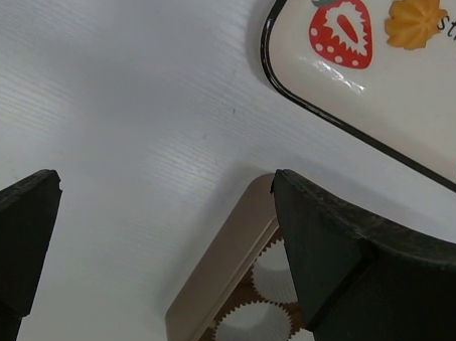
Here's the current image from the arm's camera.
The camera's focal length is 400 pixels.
If the gripper was sweeping rightward in the camera view to line up with the orange-yellow cookie at pixel column 416, row 13 and stopped now, which describes its error, stopped short or overshot?
stopped short
Suppose a robot drags the orange-yellow cookie at pixel column 416, row 13 a little to the left. Relative to the image, is that toward the centre or away from the centre?
toward the centre
